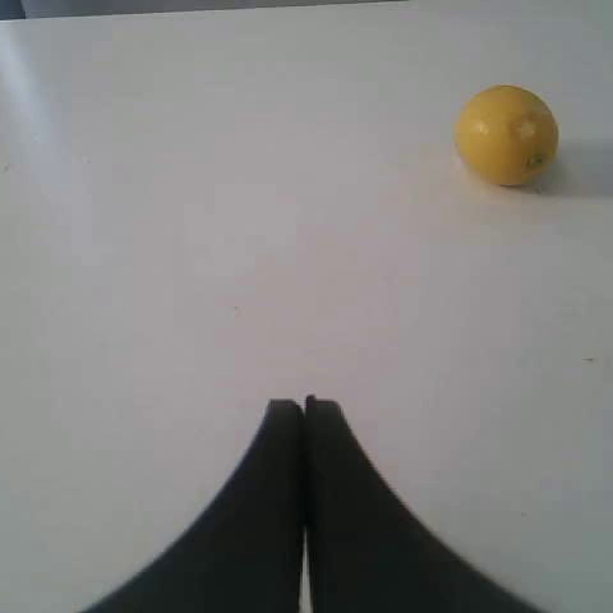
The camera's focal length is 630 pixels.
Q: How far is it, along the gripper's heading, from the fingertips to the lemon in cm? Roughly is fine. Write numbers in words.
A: Twenty-eight centimetres
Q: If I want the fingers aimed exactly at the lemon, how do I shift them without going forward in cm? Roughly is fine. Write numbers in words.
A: Twelve centimetres to the right / two centimetres up
